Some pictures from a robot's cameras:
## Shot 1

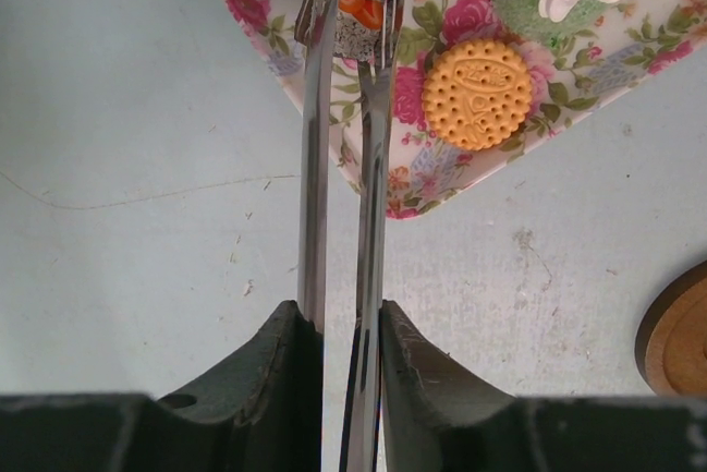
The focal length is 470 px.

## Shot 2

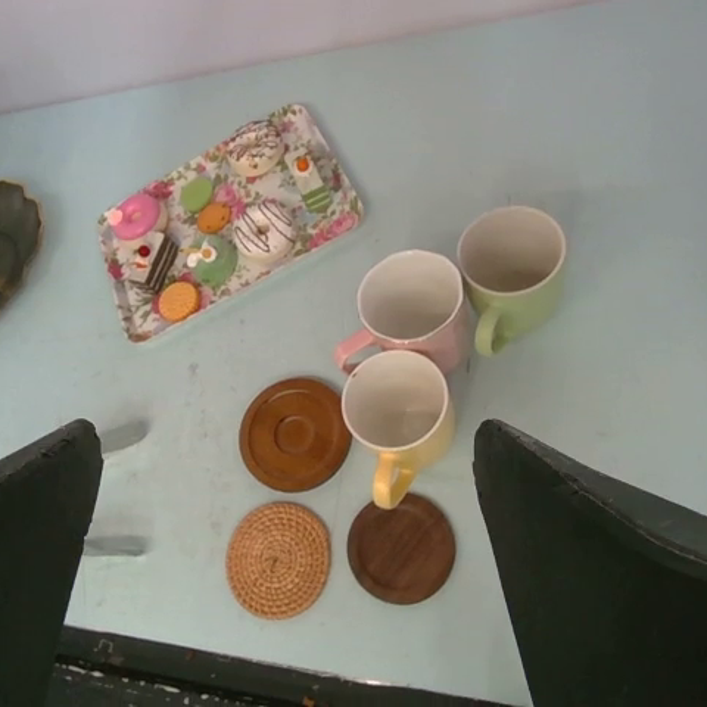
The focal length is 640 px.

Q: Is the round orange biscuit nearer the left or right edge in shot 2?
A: left
